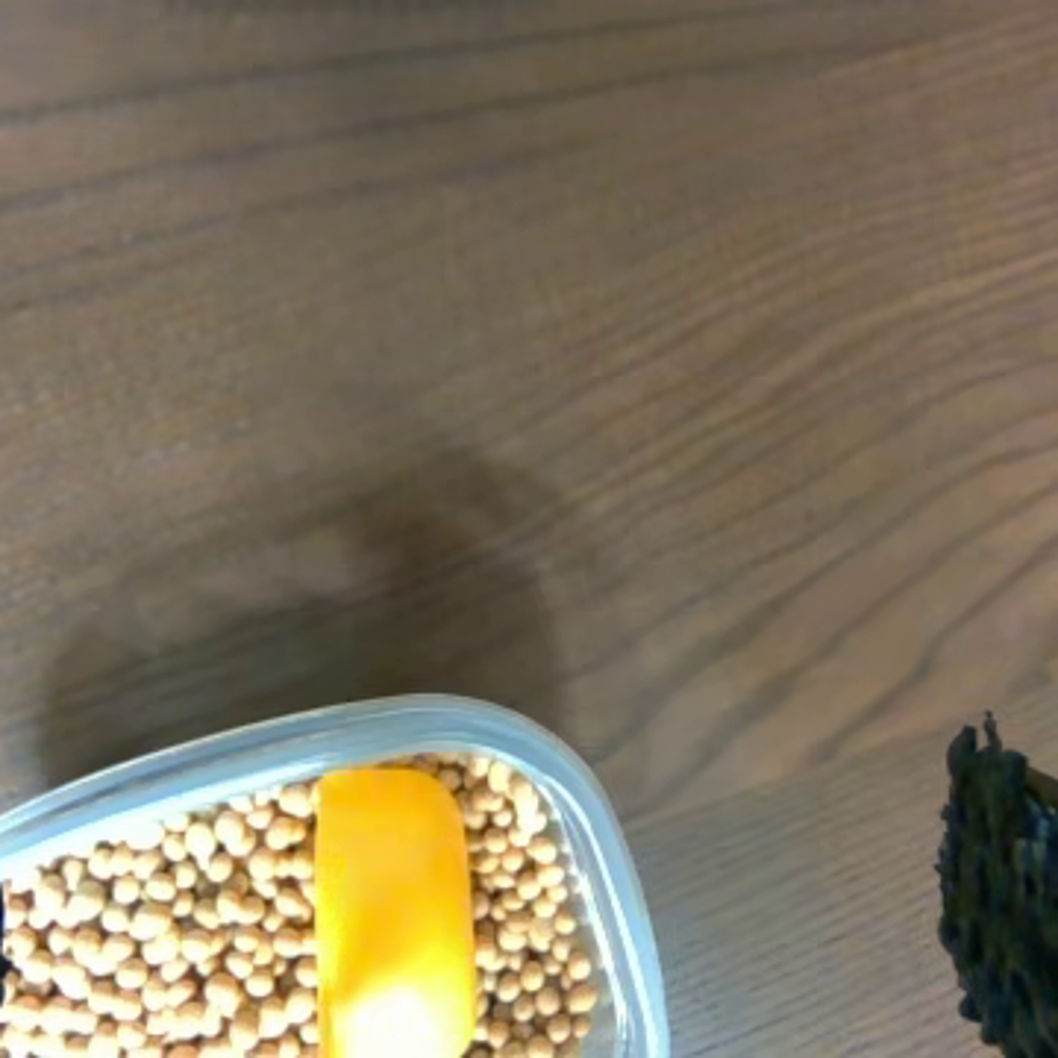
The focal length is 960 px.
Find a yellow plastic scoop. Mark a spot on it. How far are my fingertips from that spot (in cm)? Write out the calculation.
Where the fingertips would meet: at (430, 874), depth ≈ 9.5 cm
Yellow plastic scoop: at (392, 833), depth ≈ 19.6 cm
Ahead = object depth - fingertip depth = 19.6 - 9.5 = 10.1 cm
Right of the fingertips ≈ -0.8 cm
Down from the fingertips ≈ 2.9 cm
Total distance = √(ahead² + right² + down²) = √(10.1² + (-0.8)² + 2.9²) = 10.5 cm
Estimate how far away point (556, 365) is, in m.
0.277
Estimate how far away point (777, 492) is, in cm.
28.5
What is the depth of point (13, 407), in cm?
26.3
